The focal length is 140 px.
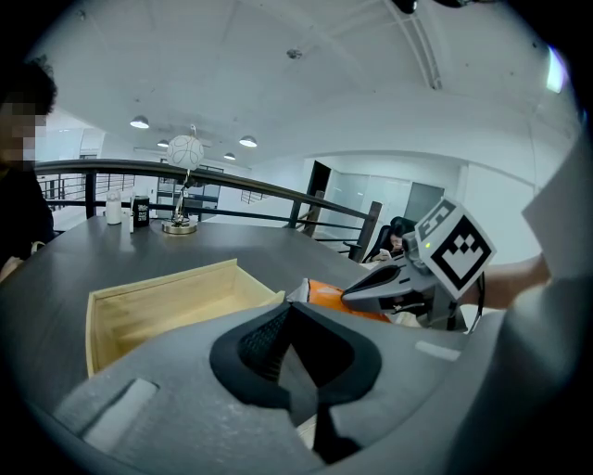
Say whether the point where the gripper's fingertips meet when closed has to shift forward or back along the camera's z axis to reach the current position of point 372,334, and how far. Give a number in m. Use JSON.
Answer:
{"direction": "back", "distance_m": 0.055}

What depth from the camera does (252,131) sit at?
3.751m

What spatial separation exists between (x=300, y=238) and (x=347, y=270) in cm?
34.4

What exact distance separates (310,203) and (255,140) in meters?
3.516

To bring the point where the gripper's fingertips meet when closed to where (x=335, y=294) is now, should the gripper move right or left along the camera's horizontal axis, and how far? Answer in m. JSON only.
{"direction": "right", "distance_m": 0.060}

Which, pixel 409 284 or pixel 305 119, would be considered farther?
pixel 305 119

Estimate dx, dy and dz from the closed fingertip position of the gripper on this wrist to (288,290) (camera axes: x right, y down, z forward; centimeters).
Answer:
(-1.8, 8.3, 21.4)

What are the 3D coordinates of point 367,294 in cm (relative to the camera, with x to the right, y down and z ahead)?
(9.4, 7.6, 15.7)

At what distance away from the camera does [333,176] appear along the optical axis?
4522 mm

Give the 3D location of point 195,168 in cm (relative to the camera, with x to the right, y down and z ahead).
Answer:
(-34.8, -23.6, 41.2)

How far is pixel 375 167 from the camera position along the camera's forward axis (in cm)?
341.4

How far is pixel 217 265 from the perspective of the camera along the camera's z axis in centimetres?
21.3

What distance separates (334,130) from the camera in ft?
8.249

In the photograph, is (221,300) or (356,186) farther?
(356,186)

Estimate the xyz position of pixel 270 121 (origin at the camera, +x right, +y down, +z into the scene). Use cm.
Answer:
(-64.2, -321.6, 329.8)

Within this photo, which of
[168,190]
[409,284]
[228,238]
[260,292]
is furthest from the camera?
[168,190]

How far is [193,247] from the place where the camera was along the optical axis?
1.287 ft

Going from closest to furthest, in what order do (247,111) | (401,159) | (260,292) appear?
(260,292)
(401,159)
(247,111)

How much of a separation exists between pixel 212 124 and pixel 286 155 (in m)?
2.626

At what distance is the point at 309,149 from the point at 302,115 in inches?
41.88

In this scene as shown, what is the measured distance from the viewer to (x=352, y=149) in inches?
89.15

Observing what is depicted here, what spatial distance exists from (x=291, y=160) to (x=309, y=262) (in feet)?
14.389

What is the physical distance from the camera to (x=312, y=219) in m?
3.164

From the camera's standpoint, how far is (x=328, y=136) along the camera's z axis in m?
2.631

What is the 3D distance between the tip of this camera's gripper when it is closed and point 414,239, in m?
0.159

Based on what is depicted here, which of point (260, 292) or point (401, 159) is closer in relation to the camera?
point (260, 292)
